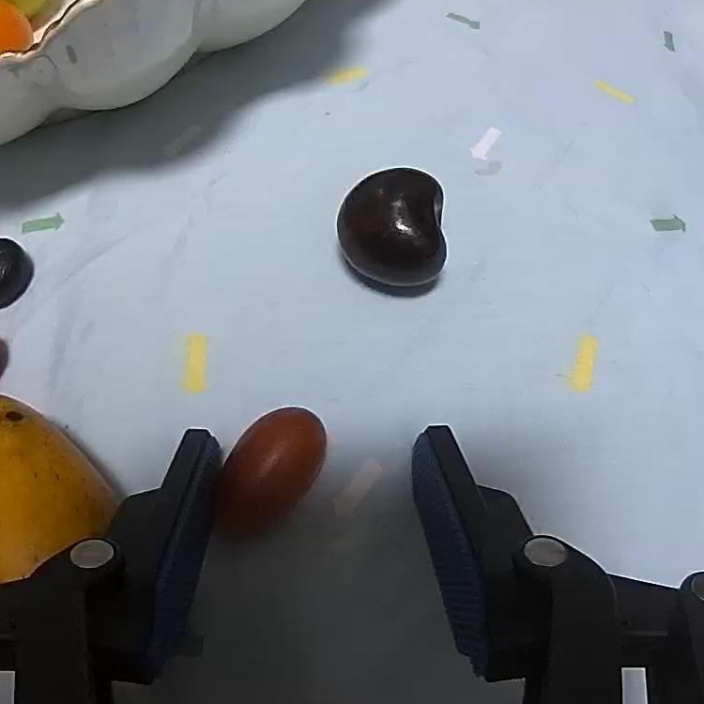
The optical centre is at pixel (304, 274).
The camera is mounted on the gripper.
In centimeters, what is the displacement from the camera's optical center to the dark cherry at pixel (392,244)? Use the axes x right, y down, z forward.
Answer: (1.8, -1.1, 13.5)
